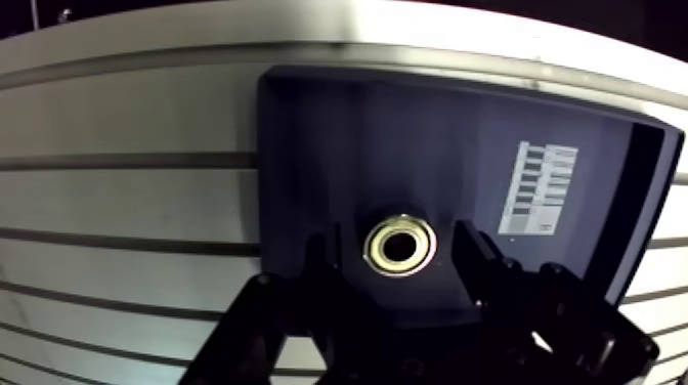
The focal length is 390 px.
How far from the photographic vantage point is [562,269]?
126mm

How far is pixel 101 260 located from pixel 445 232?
0.20 m

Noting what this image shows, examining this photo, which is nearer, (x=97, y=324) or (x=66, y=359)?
(x=97, y=324)

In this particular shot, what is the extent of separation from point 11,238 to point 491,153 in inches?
11.76

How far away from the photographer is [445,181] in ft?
0.58

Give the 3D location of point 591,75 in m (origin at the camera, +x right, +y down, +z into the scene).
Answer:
(0.135, -0.063, 0.163)

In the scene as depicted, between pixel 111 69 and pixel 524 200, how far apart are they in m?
0.22

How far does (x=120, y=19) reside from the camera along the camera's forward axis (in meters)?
0.15

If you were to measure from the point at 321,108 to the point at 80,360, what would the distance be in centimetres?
27.8

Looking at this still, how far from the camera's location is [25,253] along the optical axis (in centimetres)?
20.8

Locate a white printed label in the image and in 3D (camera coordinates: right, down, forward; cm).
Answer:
[539, 187], at (10.6, -0.4, 17.8)

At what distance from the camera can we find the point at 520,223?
18.7cm

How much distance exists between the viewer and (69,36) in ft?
0.50

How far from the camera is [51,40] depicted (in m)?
0.15

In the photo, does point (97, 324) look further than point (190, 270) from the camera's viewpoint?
Yes

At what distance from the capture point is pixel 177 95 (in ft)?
0.55

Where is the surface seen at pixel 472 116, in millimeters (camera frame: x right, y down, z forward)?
(63, -36, 163)

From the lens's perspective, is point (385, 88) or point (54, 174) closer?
point (385, 88)
